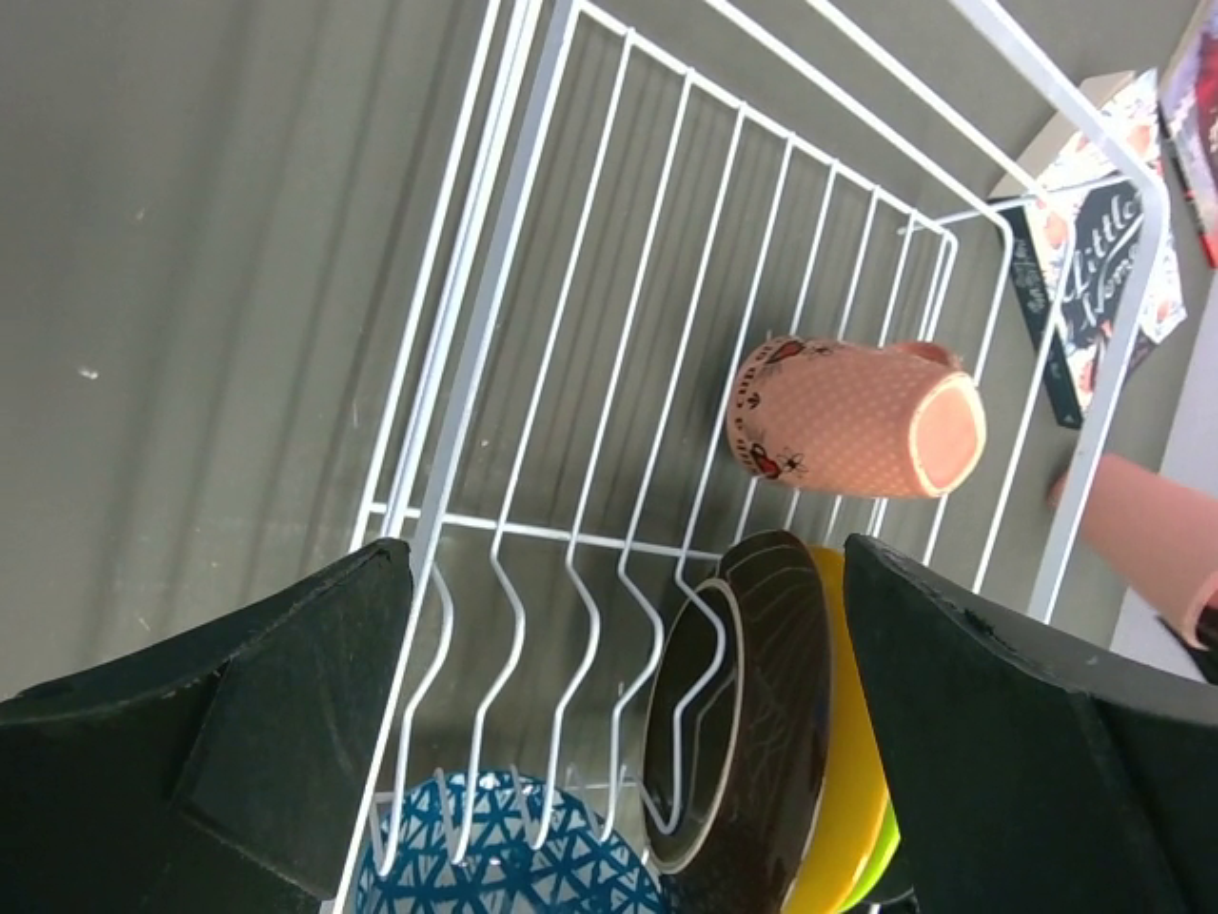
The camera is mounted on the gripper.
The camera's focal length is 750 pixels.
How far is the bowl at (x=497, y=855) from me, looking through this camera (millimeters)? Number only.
296
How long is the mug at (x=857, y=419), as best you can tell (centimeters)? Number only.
10.3
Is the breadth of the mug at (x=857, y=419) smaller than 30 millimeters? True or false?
false
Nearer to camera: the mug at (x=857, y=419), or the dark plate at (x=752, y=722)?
dark plate
